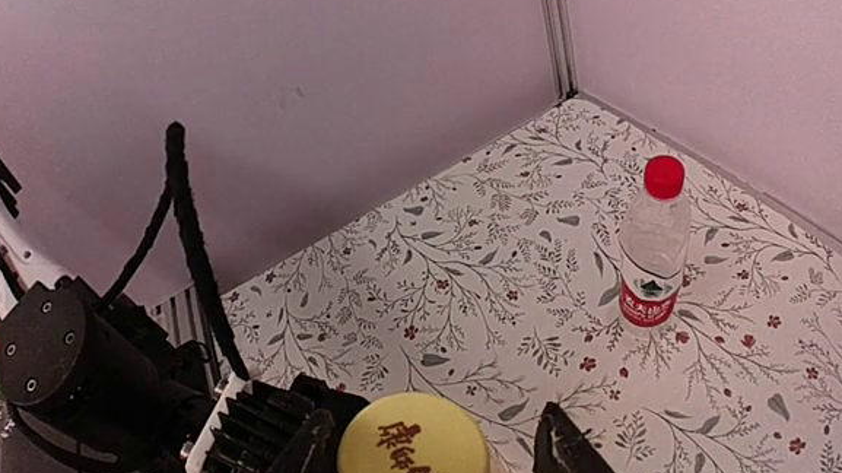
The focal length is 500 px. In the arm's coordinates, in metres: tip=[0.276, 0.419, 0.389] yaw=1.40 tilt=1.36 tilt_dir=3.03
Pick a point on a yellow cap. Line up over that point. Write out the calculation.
Yellow cap: pixel (415, 462)
Going straight down, the gripper lands at: (434, 428)
Error right in the picture ≈ 0.000 m
Error up in the picture ≈ -0.010 m
Picture right, in the arm's axes = (cos(yaw), sin(yaw)) = (cos(1.40), sin(1.40)) = (0.170, 0.985)
Picture up, in the arm's axes = (-sin(yaw), cos(yaw)) = (-0.985, 0.170)
Move = error right × picture right + error up × picture up = 0.000 × (0.170, 0.985) + (-0.010) × (-0.985, 0.170) = (0.010, -0.002) m
New position = tip + move = (0.276, 0.419) + (0.010, -0.002) = (0.286, 0.417) m
Length of the move = √(0.010² + (-0.002)²) = 0.010 m
Lined up before the move (within 0.02 m)? 0.010 < 0.02, so yes
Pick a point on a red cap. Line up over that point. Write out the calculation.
Red cap: pixel (664, 177)
Going straight down, the gripper lands at: (434, 428)
Error right in the picture ≈ 0.139 m
Error up in the picture ≈ 0.227 m
Picture right, in the arm's axes = (cos(yaw), sin(yaw)) = (cos(1.40), sin(1.40)) = (0.170, 0.985)
Picture up, in the arm's axes = (-sin(yaw), cos(yaw)) = (-0.985, 0.170)
Move = error right × picture right + error up × picture up = 0.139 × (0.170, 0.985) + 0.227 × (-0.985, 0.170) = (-0.200, 0.176) m
New position = tip + move = (0.276, 0.419) + (-0.200, 0.176) = (0.076, 0.595) m
Length of the move = √((-0.200)² + 0.176²) = 0.266 m
Lined up before the move (within 0.02 m)? 0.266 ≥ 0.02, so no
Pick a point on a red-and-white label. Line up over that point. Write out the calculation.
Red-and-white label: pixel (648, 294)
Going straight down, the gripper lands at: (434, 428)
Error right in the picture ≈ 0.126 m
Error up in the picture ≈ 0.215 m
Picture right, in the arm's axes = (cos(yaw), sin(yaw)) = (cos(1.40), sin(1.40)) = (0.170, 0.985)
Picture up, in the arm's axes = (-sin(yaw), cos(yaw)) = (-0.985, 0.170)
Move = error right × picture right + error up × picture up = 0.126 × (0.170, 0.985) + 0.215 × (-0.985, 0.170) = (-0.190, 0.161) m
New position = tip + move = (0.276, 0.419) + (-0.190, 0.161) = (0.086, 0.580) m
Length of the move = √((-0.190)² + 0.161²) = 0.249 m
Lined up before the move (within 0.02 m)? 0.249 ≥ 0.02, so no
